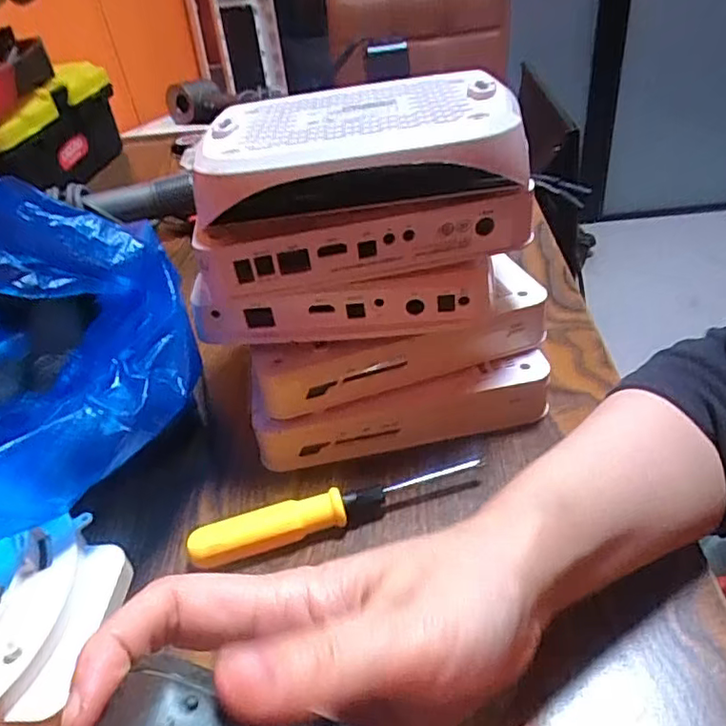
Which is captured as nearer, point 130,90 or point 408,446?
point 408,446

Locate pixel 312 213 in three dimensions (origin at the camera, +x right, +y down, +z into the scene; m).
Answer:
(-0.024, -0.073, 0.290)

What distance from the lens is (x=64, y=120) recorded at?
2.593 ft

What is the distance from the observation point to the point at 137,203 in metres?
0.599

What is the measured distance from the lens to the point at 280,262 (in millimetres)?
304

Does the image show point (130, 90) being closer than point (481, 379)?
No

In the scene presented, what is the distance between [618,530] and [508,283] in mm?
176

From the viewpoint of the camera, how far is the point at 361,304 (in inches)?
12.84

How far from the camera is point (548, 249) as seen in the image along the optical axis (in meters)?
0.495

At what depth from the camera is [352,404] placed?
1.122 feet

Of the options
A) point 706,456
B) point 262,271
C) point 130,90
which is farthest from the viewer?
point 130,90

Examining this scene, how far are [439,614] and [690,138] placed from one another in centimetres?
153.9

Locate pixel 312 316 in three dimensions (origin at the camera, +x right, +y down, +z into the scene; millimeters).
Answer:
(-28, -26, 333)

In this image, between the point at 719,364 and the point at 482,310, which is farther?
the point at 482,310

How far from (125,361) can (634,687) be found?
0.268 meters

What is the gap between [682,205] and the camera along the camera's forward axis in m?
1.477

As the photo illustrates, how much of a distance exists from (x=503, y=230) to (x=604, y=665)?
206mm

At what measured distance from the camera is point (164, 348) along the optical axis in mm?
305

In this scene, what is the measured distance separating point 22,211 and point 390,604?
25.1cm

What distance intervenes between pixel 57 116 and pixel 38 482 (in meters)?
0.675

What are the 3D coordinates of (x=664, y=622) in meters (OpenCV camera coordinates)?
(0.133, 0.114, 0.262)

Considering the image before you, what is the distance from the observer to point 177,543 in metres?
0.325

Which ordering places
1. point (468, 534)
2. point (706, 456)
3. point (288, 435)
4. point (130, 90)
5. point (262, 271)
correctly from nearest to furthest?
1. point (468, 534)
2. point (706, 456)
3. point (262, 271)
4. point (288, 435)
5. point (130, 90)
